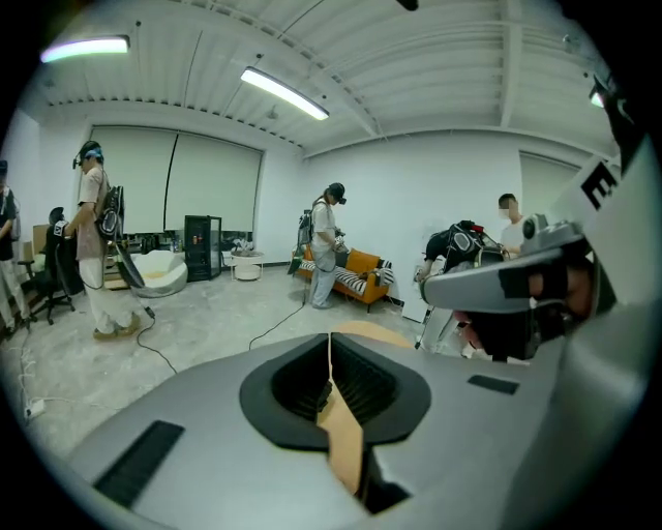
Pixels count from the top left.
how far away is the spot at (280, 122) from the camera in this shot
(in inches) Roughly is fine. About 82 in from the camera.
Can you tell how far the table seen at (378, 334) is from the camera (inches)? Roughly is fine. Roughly 31 in from the viewpoint.
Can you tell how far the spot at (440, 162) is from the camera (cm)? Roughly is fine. Estimated at 160 cm.
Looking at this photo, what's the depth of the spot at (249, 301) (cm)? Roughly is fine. Its depth is about 175 cm.
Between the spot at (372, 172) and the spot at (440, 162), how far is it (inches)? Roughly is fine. ~40 in
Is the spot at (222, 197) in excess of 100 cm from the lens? Yes.
